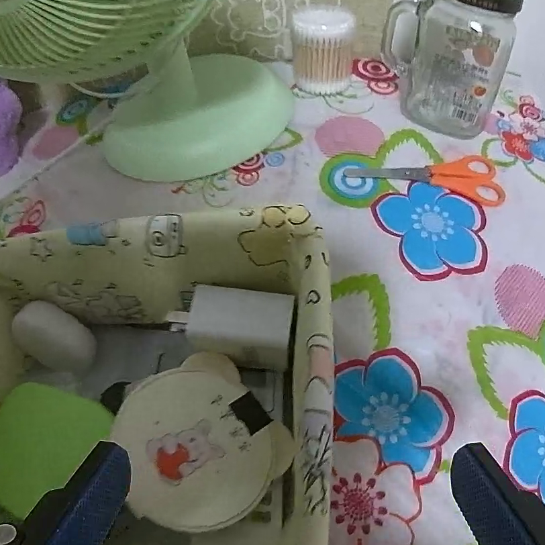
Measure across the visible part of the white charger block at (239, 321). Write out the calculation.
Real span ≈ 3.4 cm
Endpoints: (235, 362), (243, 290)
Span in the image = sqrt((243 - 235)^2 + (362 - 290)^2) = 72 px
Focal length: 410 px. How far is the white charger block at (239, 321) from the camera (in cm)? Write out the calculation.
Depth = focal length * real span / span in the image = 410 * 3.4 / 72 = 19.4 cm
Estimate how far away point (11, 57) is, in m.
0.153
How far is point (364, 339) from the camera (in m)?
0.244
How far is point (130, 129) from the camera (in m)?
0.308
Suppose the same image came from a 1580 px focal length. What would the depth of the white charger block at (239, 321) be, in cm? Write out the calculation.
Depth = focal length * real span / span in the image = 1580 * 3.4 / 72 = 74.6 cm
